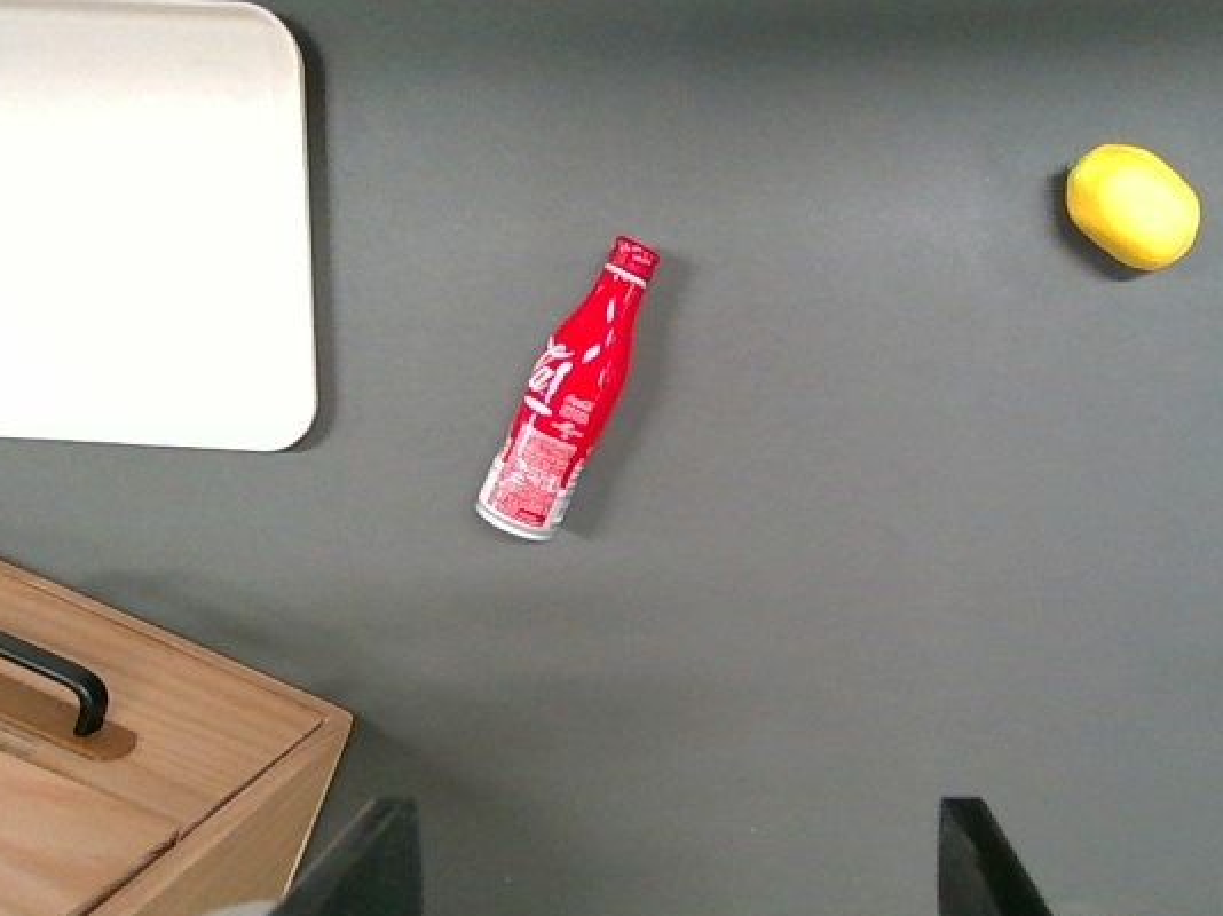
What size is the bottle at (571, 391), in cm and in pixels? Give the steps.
Actual span ≈ 18.7 cm
Endpoints: (509, 530), (639, 242)
Span in pixels = √((639 - 509)² + (530 - 242)²) = 316 px
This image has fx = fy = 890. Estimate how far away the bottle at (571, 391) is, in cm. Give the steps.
Distance = focal length · actual span / span in pixels = 890 · 18.7 / 316 = 52.7 cm
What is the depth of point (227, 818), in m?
0.45
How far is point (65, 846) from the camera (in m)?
0.39
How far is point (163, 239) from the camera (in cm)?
54.6
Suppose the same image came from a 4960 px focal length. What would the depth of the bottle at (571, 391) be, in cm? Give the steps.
Distance = focal length · actual span / span in pixels = 4960 · 18.7 / 316 = 293.5 cm
